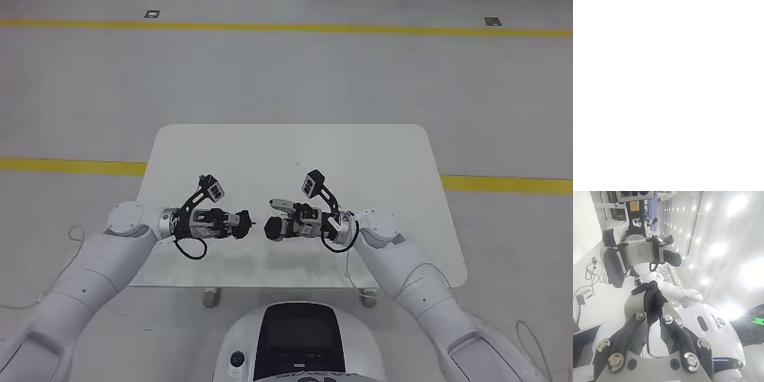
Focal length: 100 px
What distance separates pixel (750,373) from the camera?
About 368 cm
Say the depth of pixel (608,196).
About 246 cm
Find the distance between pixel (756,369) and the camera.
About 358 cm
